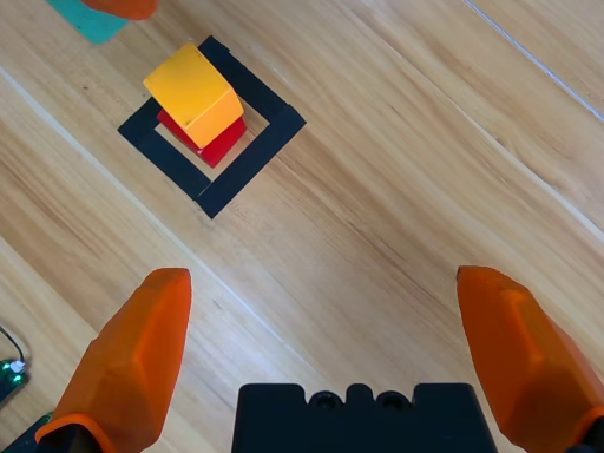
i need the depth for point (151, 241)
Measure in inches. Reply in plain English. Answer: I'd estimate 13.6 inches.
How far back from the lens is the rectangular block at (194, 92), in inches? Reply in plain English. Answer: I'd estimate 10.9 inches.
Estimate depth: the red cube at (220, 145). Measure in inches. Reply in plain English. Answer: Maybe 13.1 inches.
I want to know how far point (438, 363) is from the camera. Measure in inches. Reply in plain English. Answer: The camera is 12.9 inches from point (438, 363).
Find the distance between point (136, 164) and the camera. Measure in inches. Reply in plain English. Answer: It's about 13.9 inches away.
